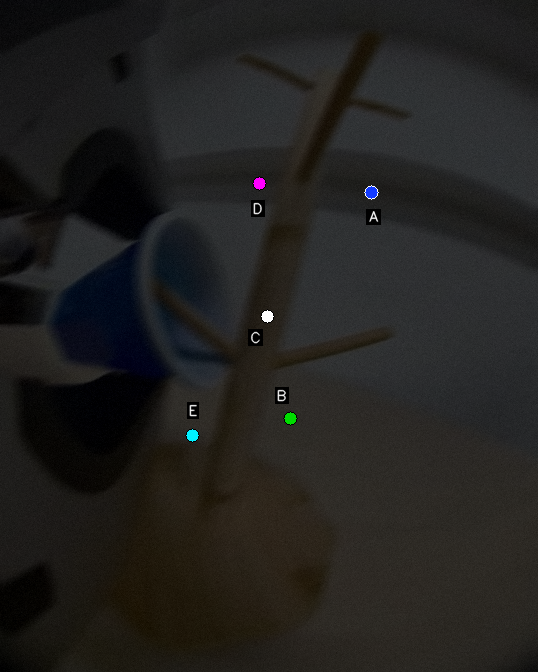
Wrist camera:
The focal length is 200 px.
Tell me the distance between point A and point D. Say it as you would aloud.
four hundred seventy-two millimetres
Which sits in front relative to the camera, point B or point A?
point B
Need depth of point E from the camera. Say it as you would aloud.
two hundred one millimetres
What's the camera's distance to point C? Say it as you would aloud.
eighty-seven millimetres
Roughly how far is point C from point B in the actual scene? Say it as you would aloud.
two hundred fifty-four millimetres
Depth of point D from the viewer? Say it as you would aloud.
seven hundred nine millimetres
